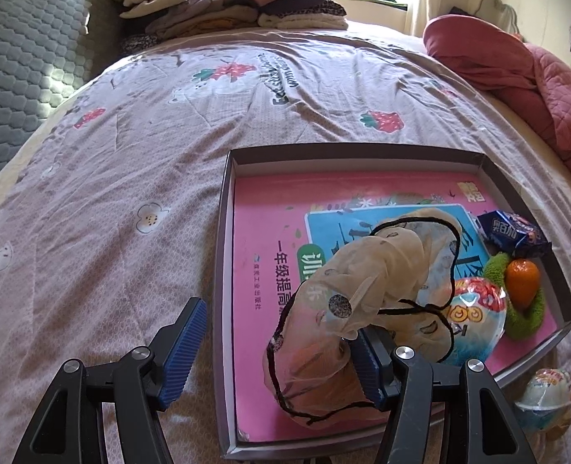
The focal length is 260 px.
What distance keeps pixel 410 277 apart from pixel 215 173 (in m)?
0.20

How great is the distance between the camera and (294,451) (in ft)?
0.28

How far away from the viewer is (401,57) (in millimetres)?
519

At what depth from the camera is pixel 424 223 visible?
10.8cm

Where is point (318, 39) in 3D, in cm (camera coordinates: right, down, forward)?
(9.7, -53.8, 56.5)

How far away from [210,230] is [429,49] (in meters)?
0.90

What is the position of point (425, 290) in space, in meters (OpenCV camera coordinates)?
(0.064, 0.026, 0.101)

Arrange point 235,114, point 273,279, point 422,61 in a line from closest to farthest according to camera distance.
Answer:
point 273,279, point 235,114, point 422,61

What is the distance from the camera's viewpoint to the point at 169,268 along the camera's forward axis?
175mm

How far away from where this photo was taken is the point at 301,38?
56.1 cm

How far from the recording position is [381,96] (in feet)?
1.19

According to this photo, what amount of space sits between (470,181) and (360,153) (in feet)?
0.48

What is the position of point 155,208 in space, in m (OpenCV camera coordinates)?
(-0.115, -0.021, 0.206)

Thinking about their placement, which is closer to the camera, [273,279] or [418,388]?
[418,388]

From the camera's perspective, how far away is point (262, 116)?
302 millimetres

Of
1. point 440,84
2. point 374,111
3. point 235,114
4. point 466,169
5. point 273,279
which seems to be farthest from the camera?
point 440,84

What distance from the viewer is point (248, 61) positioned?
0.43m

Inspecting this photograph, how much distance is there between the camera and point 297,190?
0.738 feet

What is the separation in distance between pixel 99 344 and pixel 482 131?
1.903 feet

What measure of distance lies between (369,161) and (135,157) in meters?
0.26

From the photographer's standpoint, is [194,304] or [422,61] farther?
[422,61]

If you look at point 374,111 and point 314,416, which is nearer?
point 314,416

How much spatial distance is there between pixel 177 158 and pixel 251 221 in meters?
0.11
